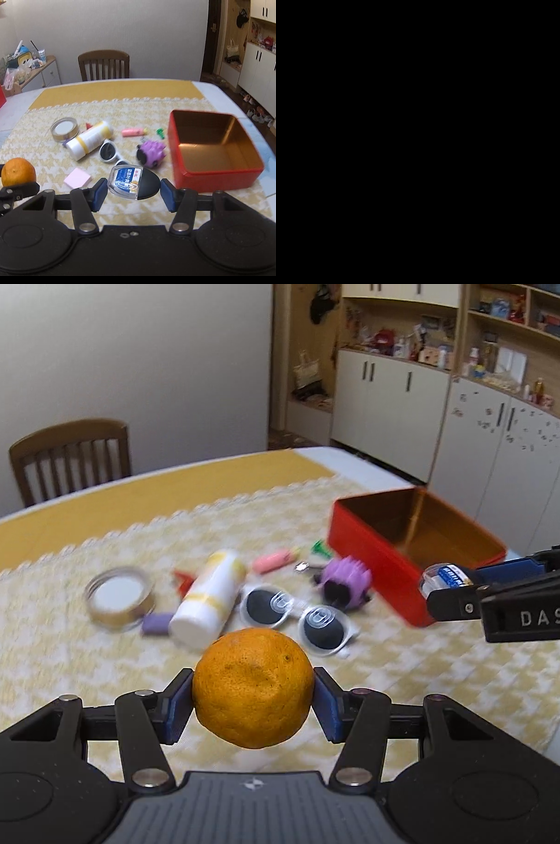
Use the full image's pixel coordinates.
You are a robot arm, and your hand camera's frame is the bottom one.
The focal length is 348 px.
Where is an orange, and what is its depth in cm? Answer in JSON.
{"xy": [253, 688], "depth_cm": 12.2}
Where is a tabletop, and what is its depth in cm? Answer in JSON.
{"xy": [25, 636], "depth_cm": 31.9}
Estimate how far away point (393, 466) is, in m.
2.27
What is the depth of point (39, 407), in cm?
89.1
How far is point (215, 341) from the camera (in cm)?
107.6
